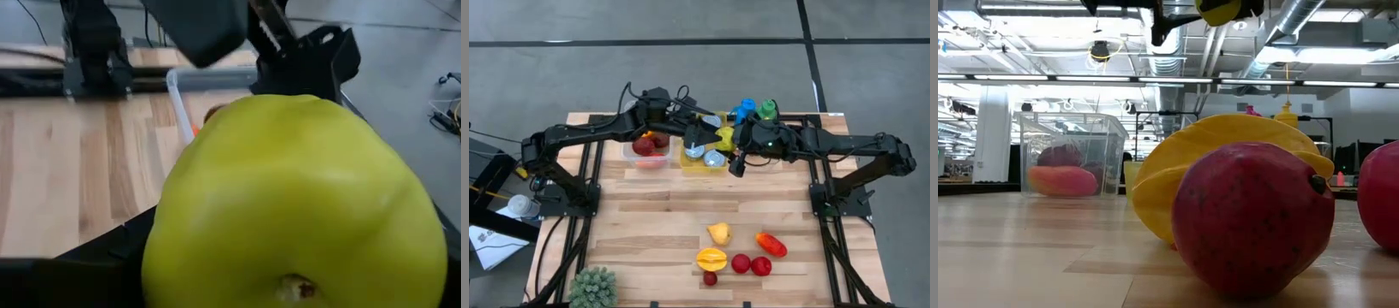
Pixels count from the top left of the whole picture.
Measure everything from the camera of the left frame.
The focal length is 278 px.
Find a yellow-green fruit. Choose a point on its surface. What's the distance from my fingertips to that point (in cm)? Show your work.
Where the fingertips would meet: pixel (271, 201), depth ~ 10.9 cm
Yellow-green fruit: pixel (295, 204), depth ~ 5.6 cm
Ahead = object depth - fingertip depth = 5.6 - 10.9 = -5.3 cm
Right of the fingertips ~ 0.0 cm
Down from the fingertips ~ -0.8 cm
Total distance = sqrt(ahead**2 + right**2 + down**2) = sqrt((-5.3)**2 + 0.0**2 + (-0.8)**2) = 5.4 cm
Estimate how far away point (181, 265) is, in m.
0.060
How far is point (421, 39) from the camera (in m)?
3.645
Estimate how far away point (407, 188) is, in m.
0.062
